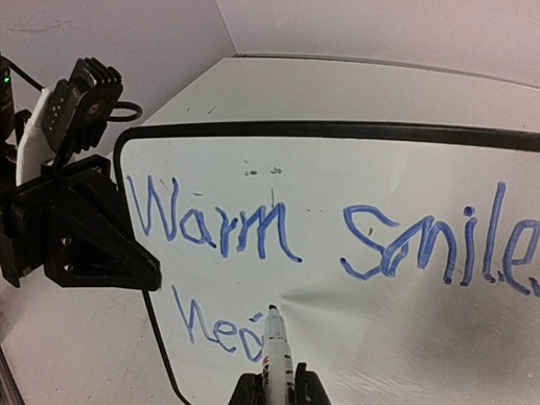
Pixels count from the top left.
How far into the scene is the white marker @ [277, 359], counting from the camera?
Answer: 4.0 in.
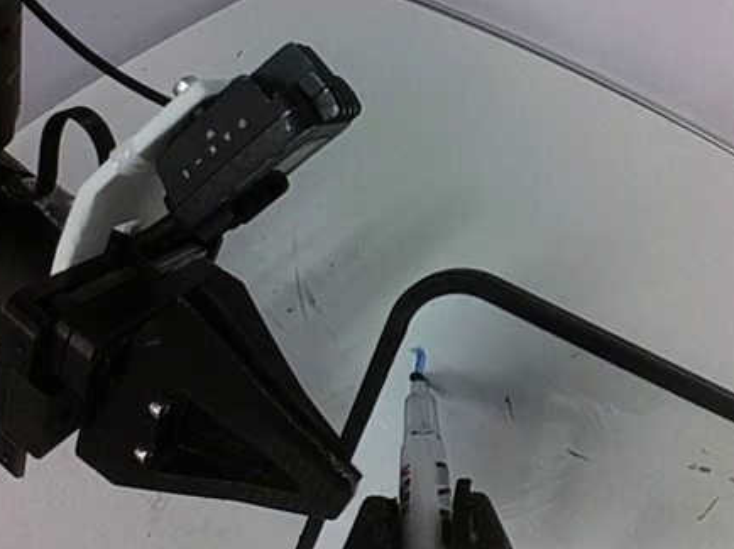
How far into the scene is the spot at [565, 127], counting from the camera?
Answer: 18.9 in.
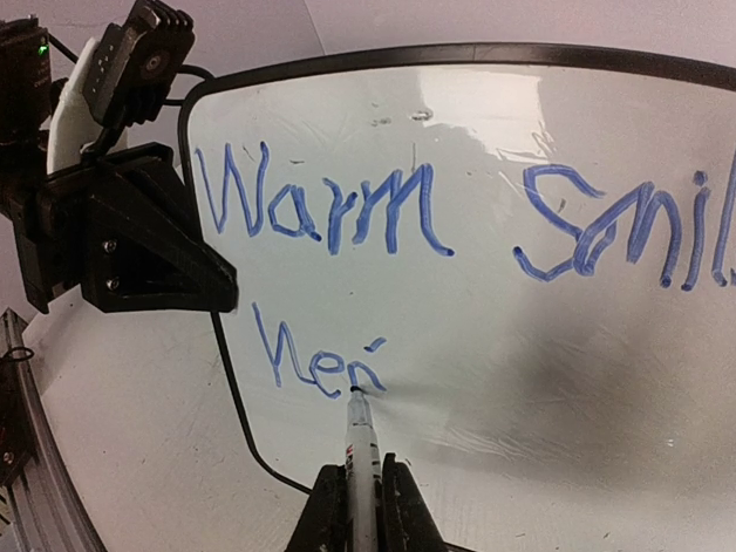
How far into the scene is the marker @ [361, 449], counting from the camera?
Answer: 4.0 in.
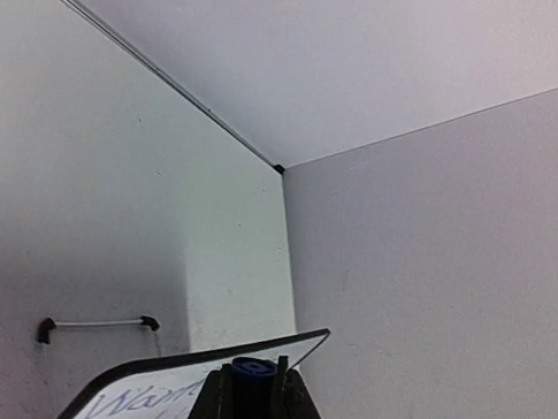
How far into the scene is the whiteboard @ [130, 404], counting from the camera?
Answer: 7.9 in.
